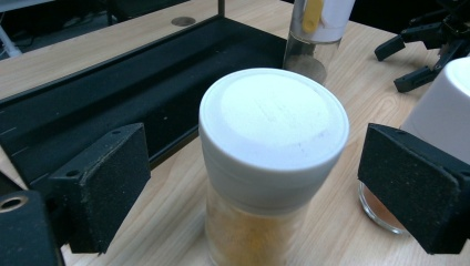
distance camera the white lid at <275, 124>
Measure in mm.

88 mm.

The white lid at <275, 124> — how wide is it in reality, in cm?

5.1 cm.

